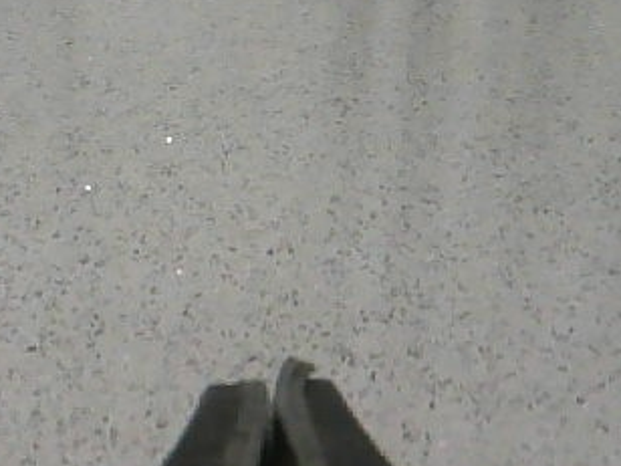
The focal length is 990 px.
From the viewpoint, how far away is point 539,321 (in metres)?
0.309

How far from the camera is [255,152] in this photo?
0.406 m

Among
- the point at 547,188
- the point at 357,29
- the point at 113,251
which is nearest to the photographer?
the point at 113,251

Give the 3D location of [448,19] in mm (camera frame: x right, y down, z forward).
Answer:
(74, -115, 536)

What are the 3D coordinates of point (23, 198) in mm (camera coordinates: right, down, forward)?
(-110, -13, 375)

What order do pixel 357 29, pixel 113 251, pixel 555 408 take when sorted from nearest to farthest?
1. pixel 555 408
2. pixel 113 251
3. pixel 357 29

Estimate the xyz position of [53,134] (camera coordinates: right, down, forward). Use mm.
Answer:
(-111, -43, 421)

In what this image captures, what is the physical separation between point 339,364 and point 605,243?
114 millimetres

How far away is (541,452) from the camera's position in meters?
0.262

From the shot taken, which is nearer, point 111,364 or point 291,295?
point 111,364

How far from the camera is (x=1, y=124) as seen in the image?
0.429m

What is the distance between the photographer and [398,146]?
0.411 metres

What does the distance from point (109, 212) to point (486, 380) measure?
157 millimetres

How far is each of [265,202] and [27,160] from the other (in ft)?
0.343

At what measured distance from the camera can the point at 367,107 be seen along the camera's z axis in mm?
441

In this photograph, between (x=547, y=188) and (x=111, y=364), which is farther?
(x=547, y=188)

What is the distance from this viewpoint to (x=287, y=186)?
382 mm

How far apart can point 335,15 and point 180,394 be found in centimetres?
31.5

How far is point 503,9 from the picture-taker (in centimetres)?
54.7

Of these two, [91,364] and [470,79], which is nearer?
[91,364]

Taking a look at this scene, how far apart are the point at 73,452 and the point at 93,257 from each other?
94 millimetres

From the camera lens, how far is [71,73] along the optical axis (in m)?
0.476

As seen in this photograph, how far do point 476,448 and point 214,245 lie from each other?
125mm
